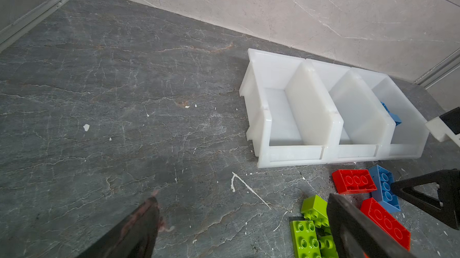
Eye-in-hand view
Would a small pan to the left move the green brick near column 305, row 241 closer to the edge of the picture?
(A) yes
(B) no
(A) yes
If sunlight bounced off a mirror at the green brick near column 305, row 241 and landed on the blue rectangular plastic brick near column 382, row 177, which way in the frame would the reflected light travel, left or right?
(A) right
(B) left
(A) right
From the wrist camera's view, which side of the blue rectangular plastic brick near column 382, row 177 faces toward the gripper: right or left?
(A) left
(B) right
(A) left
If the photo is rotated 90 degrees clockwise, which ends up farther right: the green brick near column 305, row 241 or the blue rectangular plastic brick near column 382, row 177?
(A) the blue rectangular plastic brick
(B) the green brick
(A) the blue rectangular plastic brick
